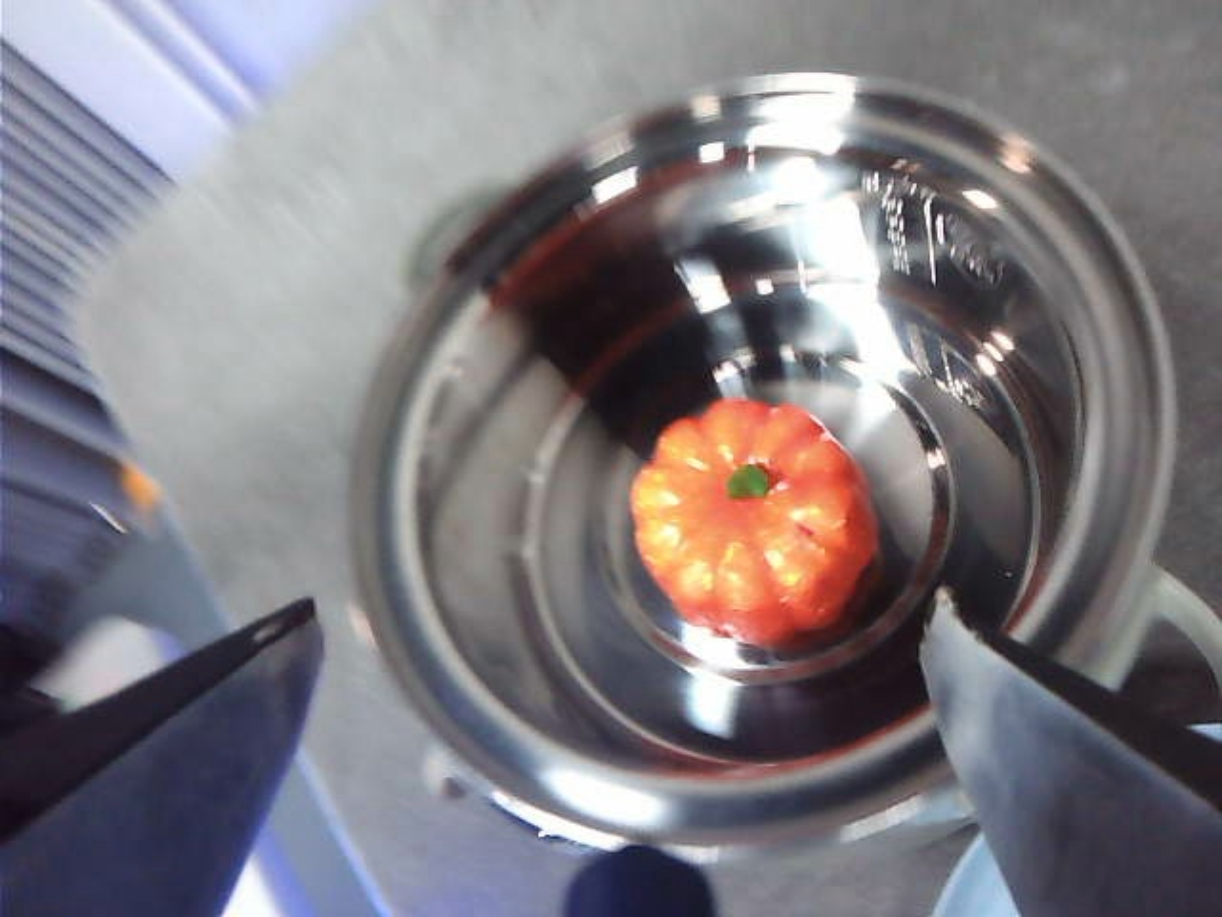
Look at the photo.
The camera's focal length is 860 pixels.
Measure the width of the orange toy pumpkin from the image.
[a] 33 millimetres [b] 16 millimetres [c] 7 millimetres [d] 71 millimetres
[d]
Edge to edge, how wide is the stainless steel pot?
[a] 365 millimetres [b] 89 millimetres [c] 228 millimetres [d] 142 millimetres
[c]
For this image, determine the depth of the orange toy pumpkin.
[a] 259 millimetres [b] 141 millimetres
[a]
